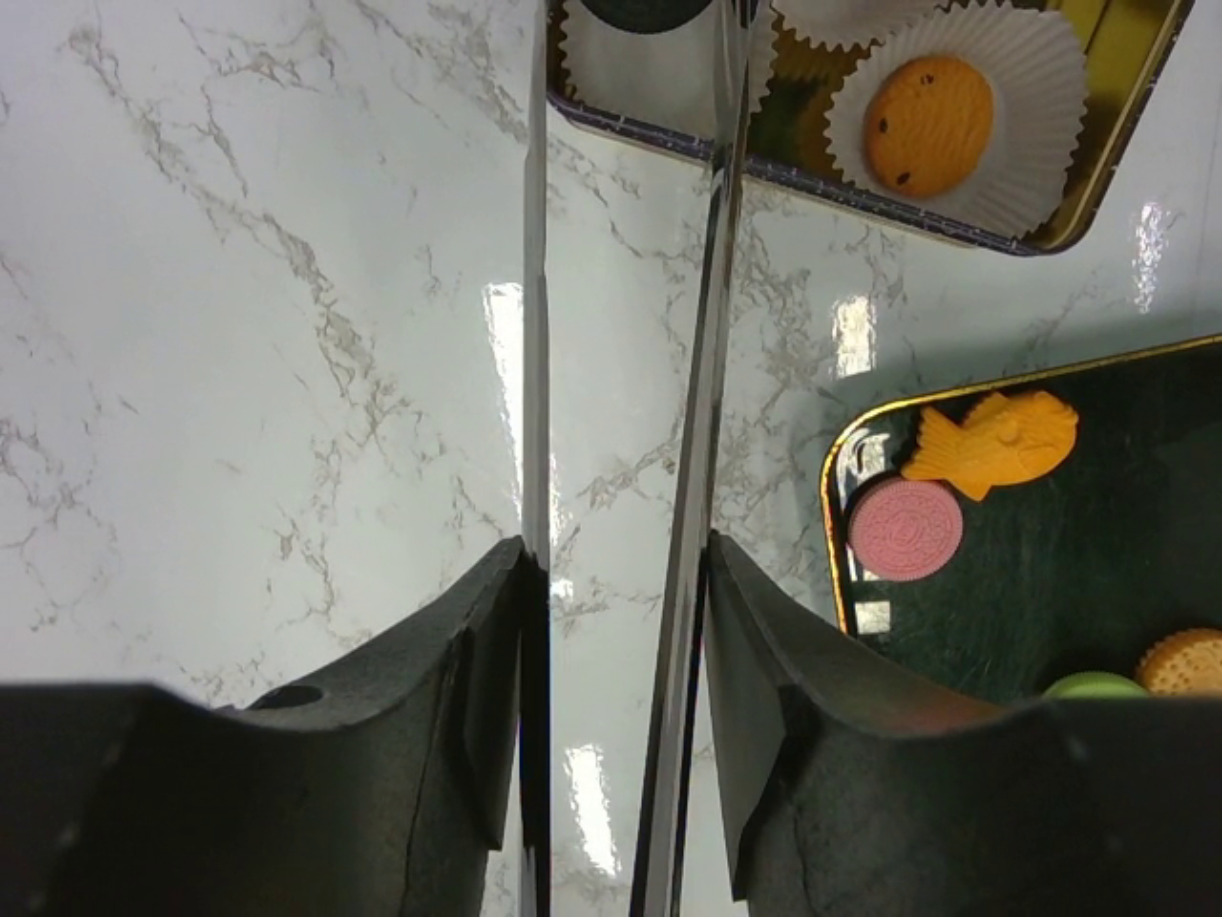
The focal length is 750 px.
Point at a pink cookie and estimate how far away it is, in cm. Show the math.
Position in the image: (905, 526)
Opposite edges: (850, 529), (961, 529)
Size in pixels = 961 − 850 = 111 px
True size ≈ 4.4 cm
Depth = focal length × true size ÷ size in pixels = 750 × 4.4 ÷ 111 = 29.7 cm
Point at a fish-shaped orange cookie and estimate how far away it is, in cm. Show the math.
Position in the image: (1012, 440)
Opposite edges: (907, 462), (1076, 429)
Size in pixels = √((1076 − 907)² + (462 − 429)²) = 172 px
True size ≈ 6.0 cm
Depth = focal length × true size ÷ size in pixels = 750 × 6.0 ÷ 172 = 26.2 cm
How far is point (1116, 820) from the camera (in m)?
0.031
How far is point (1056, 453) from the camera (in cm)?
27.4
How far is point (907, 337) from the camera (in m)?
0.284
